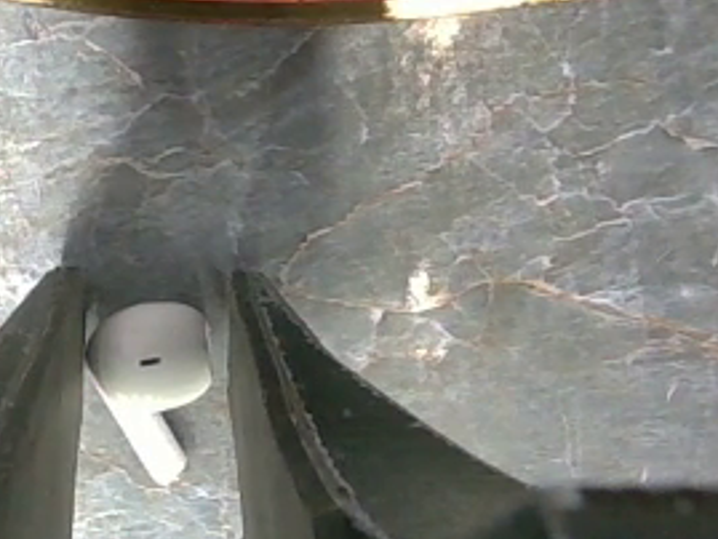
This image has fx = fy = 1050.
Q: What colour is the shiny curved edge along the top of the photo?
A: The curved edge is gold with a reddish tint.
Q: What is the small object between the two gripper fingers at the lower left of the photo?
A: A wireless earbud
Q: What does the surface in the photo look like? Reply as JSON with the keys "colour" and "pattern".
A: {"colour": "grey", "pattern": "marble-like veins"}
Q: Where along the depth axis is the white earbud at column 148, row 361, counting from the camera?
A: Its depth is about 5.9 in.
Q: What's the z-distance of the point at column 711, row 318 from the camera?
A: It's 6.4 in away.
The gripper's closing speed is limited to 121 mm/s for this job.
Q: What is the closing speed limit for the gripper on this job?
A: 121 mm/s
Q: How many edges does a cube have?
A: 12 edges
